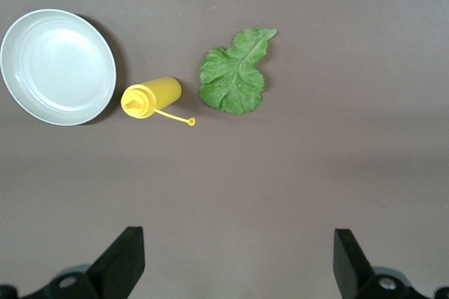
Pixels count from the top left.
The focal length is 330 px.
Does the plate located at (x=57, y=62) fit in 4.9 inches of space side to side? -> No
